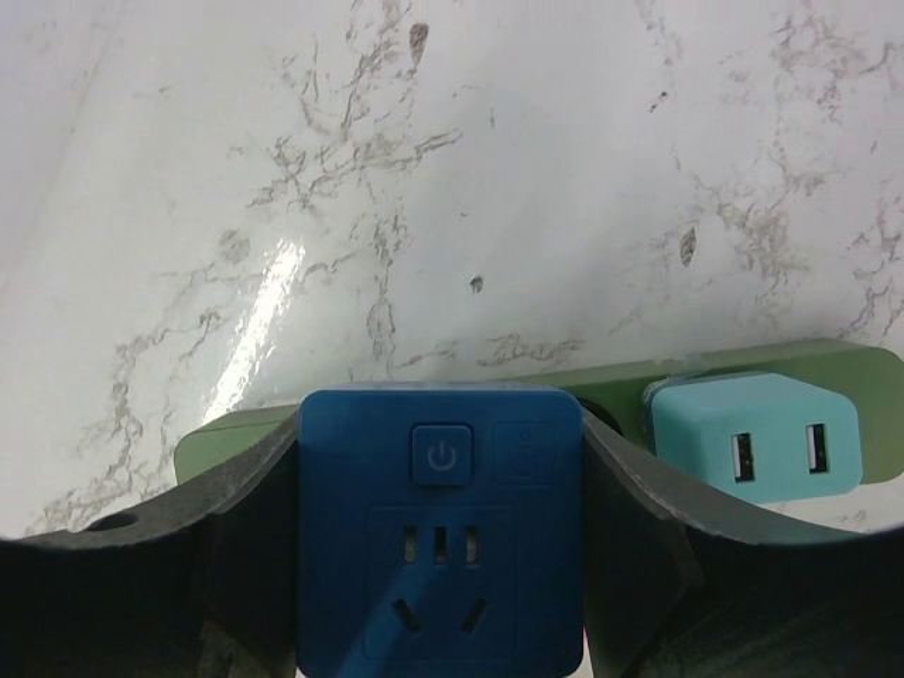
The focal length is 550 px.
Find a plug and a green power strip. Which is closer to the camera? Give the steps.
Plug: at (441, 533), depth ≈ 10.9 cm
Green power strip: at (862, 373), depth ≈ 17.9 cm
Comparison: 10.9 < 17.9
Closer: plug
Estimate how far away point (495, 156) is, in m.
0.21
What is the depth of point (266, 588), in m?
0.10
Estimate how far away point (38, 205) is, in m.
0.22
